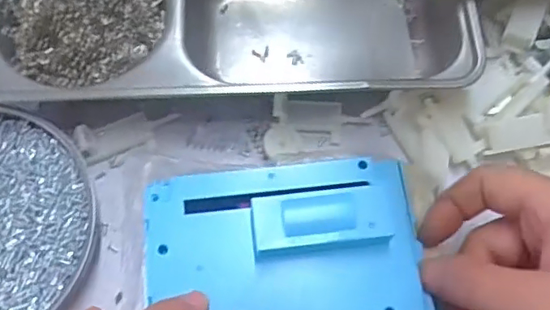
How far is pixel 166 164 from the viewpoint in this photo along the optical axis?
29.4 cm

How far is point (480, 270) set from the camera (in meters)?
0.232

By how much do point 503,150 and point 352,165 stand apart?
108 millimetres

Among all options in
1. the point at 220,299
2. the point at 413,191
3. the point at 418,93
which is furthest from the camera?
the point at 418,93

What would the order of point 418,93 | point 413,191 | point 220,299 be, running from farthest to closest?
point 418,93
point 413,191
point 220,299

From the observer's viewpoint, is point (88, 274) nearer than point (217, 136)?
Yes

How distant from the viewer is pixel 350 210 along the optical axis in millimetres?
243

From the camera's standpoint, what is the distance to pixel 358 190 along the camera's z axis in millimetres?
247

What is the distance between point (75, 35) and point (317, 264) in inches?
7.54

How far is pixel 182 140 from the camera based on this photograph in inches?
13.06

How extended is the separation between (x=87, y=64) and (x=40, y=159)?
0.059 metres

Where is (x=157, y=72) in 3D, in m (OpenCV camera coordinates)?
(-0.065, -0.046, 0.308)

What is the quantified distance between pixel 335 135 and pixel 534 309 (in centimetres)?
15.1

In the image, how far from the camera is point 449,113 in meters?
0.330

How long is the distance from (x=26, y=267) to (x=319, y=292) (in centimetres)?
15.7

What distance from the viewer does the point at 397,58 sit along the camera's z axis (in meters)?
0.347

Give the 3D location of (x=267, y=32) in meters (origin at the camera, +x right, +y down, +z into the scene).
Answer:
(-0.005, -0.078, 0.353)

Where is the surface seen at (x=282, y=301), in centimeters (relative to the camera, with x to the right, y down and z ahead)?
(0.3, 6.4, 24.3)

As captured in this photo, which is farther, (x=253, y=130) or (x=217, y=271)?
(x=253, y=130)

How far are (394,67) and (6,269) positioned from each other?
250mm

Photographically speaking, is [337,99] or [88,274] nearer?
[88,274]

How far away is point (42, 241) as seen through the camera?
295 millimetres

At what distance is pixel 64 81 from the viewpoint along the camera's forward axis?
30.9 cm
